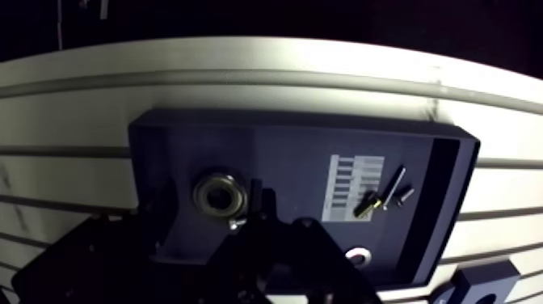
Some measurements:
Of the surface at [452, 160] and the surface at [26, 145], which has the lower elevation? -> the surface at [26, 145]
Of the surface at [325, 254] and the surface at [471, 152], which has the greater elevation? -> the surface at [325, 254]
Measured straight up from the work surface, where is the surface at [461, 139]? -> approx. 0.030m
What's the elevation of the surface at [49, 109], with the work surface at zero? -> approx. 0.000m
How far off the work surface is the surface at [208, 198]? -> approx. 0.015m
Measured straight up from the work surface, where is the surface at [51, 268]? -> approx. 0.115m
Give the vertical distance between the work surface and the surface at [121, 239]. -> approx. 0.092m
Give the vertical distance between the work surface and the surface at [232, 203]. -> approx. 0.018m
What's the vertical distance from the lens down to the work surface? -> approx. 0.180m
